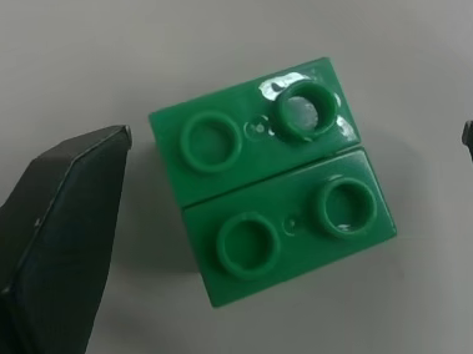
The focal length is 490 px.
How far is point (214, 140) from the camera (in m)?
0.094
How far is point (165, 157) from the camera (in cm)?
9.3
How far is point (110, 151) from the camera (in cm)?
8.6
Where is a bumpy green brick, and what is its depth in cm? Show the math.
Location: (270, 177)
Edges: (196, 260), (378, 188)
Size in the image = sqrt((378 - 196)^2 + (260 - 188)^2) = 196 px
True size: about 3.7 cm
Distance = focal length * true size / size in the image = 490 * 3.7 / 196 = 9.2 cm
